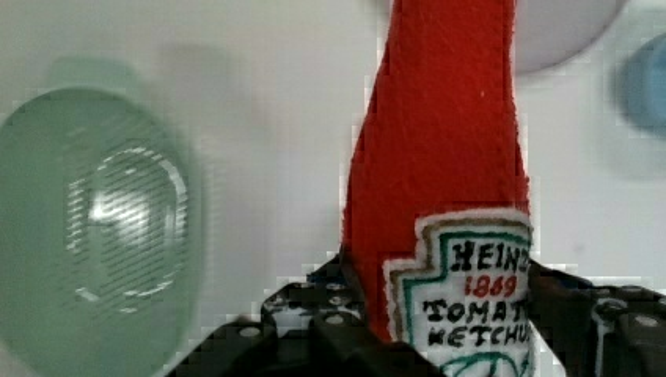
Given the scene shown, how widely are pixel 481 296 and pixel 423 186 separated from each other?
0.132ft

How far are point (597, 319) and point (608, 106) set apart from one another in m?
0.385

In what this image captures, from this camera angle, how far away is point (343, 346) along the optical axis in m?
0.096

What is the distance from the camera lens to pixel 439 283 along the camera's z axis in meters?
0.156

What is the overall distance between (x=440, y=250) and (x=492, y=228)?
0.73 inches

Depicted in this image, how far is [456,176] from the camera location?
0.516 ft

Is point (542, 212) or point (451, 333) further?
point (542, 212)

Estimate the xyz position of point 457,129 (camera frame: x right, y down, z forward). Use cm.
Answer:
(3.8, -1.8, 15.9)

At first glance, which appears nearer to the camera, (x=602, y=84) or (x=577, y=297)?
(x=577, y=297)

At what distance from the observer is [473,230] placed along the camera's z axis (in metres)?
0.156

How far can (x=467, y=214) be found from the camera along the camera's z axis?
6.16 inches

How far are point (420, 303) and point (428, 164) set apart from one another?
0.149 feet

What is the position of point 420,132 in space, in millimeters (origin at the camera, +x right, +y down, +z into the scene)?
(26, -17, 159)

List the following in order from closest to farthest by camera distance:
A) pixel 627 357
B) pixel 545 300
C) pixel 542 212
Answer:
pixel 627 357, pixel 545 300, pixel 542 212

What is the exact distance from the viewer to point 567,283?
13.7 cm

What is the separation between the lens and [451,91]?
160 millimetres

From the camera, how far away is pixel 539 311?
0.151m

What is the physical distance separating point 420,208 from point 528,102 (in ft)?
1.064

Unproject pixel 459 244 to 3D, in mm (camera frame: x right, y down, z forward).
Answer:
(38, 20, 156)

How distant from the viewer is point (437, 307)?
15.6 cm

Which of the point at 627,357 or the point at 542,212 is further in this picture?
the point at 542,212

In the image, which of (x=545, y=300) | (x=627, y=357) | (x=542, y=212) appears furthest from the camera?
(x=542, y=212)

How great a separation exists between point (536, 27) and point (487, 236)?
1.150ft
